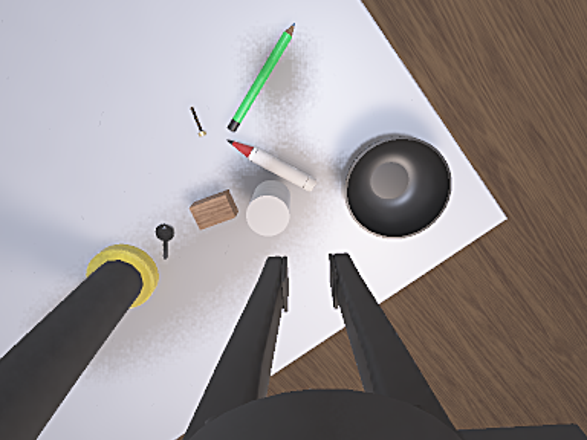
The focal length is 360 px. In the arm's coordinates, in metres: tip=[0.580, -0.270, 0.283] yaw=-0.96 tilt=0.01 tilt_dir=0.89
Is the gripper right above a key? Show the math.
Key: at (165, 236)
Where the gripper would land: (302, 145)
Gap right in the image ≈ -0.189 m
Gap up in the image ≈ -0.109 m
Image right, in the arm's axes = (cos(yaw), sin(yaw)) = (cos(-0.96), sin(-0.96)) = (0.574, -0.819)
Image up, in the arm's axes = (-sin(yaw), cos(yaw)) = (0.819, 0.574)
Move = gap right * image right + gap up * image up = -0.189 * (0.574, -0.819) + (-0.109) * (0.819, 0.574) = (-0.198, 0.092) m
New position = tip + move = (0.580, -0.270) + (-0.198, 0.092) = (0.382, -0.178) m
Length of the move = sqrt((-0.198)^2 + 0.092^2) = 0.218 m
Lined up (within 0.02 m)? 0.218 >= 0.02, so no
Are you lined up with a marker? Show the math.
Marker: at (275, 165)
Where the gripper would land: (302, 145)
Gap right in the image ≈ -0.033 m
Gap up in the image ≈ -0.019 m
Image right, in the arm's axes = (cos(yaw), sin(yaw)) = (cos(-0.96), sin(-0.96)) = (0.574, -0.819)
Image up, in the arm's axes = (-sin(yaw), cos(yaw)) = (0.819, 0.574)
Move = gap right * image right + gap up * image up = -0.033 * (0.574, -0.819) + (-0.019) * (0.819, 0.574) = (-0.035, 0.016) m
New position = tip + move = (0.580, -0.270) + (-0.035, 0.016) = (0.545, -0.254) m
Length of the move = sqrt((-0.035)^2 + 0.016^2) = 0.038 m
Lined up (within 0.02 m)? 0.038 >= 0.02, so no
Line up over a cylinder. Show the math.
Cylinder: at (269, 208)
Where the gripper would land: (302, 145)
Gap right in the image ≈ -0.040 m
Gap up in the image ≈ -0.057 m
Image right, in the arm's axes = (cos(yaw), sin(yaw)) = (cos(-0.96), sin(-0.96)) = (0.574, -0.819)
Image up, in the arm's axes = (-sin(yaw), cos(yaw)) = (0.819, 0.574)
Move = gap right * image right + gap up * image up = -0.040 * (0.574, -0.819) + (-0.057) * (0.819, 0.574) = (-0.070, 0.000) m
New position = tip + move = (0.580, -0.270) + (-0.070, 0.000) = (0.510, -0.270) m
Length of the move = sqrt((-0.070)^2 + 0.000^2) = 0.070 m
Lined up already (within 0.02 m)? 0.070 >= 0.02, so no
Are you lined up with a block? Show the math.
Block: at (214, 210)
Where the gripper would land: (302, 145)
Gap right in the image ≈ -0.114 m
Gap up in the image ≈ -0.070 m
Image right, in the arm's axes = (cos(yaw), sin(yaw)) = (cos(-0.96), sin(-0.96)) = (0.574, -0.819)
Image up, in the arm's axes = (-sin(yaw), cos(yaw)) = (0.819, 0.574)
Move = gap right * image right + gap up * image up = -0.114 * (0.574, -0.819) + (-0.070) * (0.819, 0.574) = (-0.123, 0.053) m
New position = tip + move = (0.580, -0.270) + (-0.123, 0.053) = (0.457, -0.217) m
Length of the move = sqrt((-0.123)^2 + 0.053^2) = 0.134 m
Lined up (within 0.02 m)? 0.134 >= 0.02, so no
